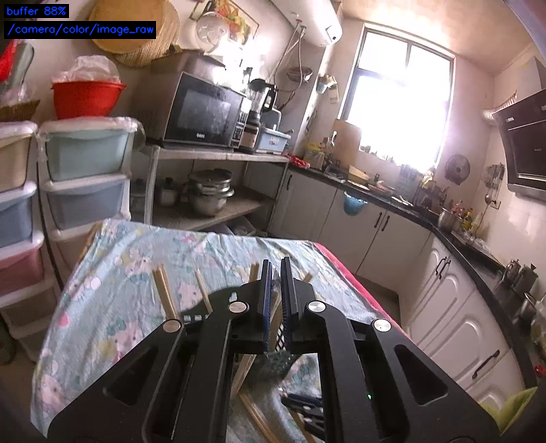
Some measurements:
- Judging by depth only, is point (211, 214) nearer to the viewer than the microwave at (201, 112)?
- nope
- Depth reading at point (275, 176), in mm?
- about 1680 mm
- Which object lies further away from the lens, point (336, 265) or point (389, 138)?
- point (389, 138)
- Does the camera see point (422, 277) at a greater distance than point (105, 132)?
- yep
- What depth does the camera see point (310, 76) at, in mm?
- about 1577 mm
